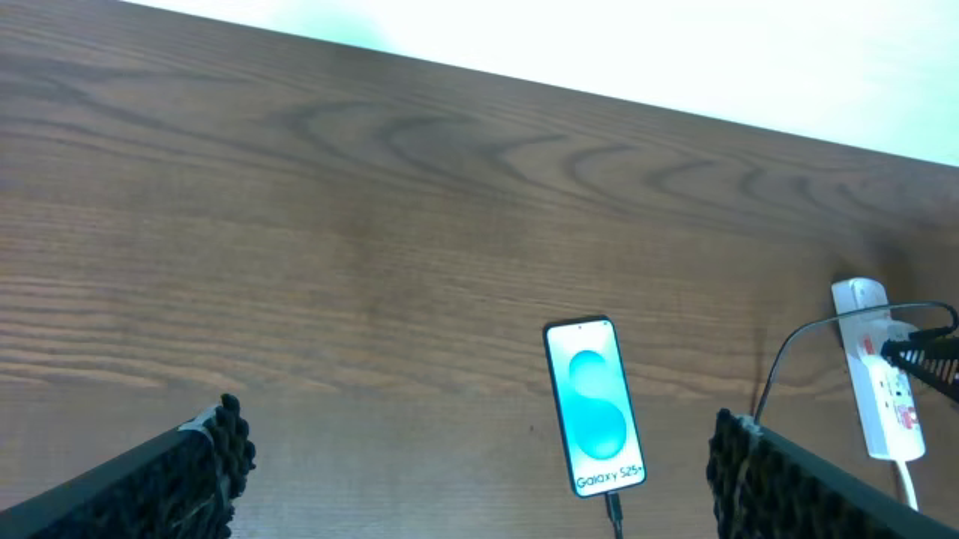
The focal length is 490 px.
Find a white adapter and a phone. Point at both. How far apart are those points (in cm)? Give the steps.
White adapter: pixel (880, 382), depth ≈ 54.6 cm
Phone: pixel (588, 373), depth ≈ 47.1 cm
Difference across the image ≈ 35.0 cm
Depth difference = 54.6 − 47.1 = 7.5 cm
Distance = √(difference across the image² + depth difference²) = √(35.0² + 7.5²) = 35.8 cm
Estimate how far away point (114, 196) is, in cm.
40.7
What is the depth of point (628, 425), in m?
0.467
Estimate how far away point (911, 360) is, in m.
0.487
